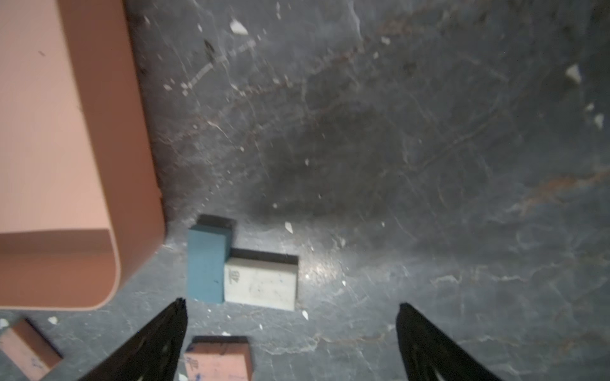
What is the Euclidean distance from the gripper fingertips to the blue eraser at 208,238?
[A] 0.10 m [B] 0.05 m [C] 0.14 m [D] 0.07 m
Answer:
D
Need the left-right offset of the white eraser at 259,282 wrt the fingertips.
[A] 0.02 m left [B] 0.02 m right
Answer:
A
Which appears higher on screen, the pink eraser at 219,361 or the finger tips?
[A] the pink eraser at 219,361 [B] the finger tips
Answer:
B
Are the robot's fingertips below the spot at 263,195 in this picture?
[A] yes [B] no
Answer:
A
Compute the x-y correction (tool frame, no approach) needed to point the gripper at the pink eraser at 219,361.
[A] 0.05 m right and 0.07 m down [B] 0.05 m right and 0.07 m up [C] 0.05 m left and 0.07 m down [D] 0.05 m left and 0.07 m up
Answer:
C
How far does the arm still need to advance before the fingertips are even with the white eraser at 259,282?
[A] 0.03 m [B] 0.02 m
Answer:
A
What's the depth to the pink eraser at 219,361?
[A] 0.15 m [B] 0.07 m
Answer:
A
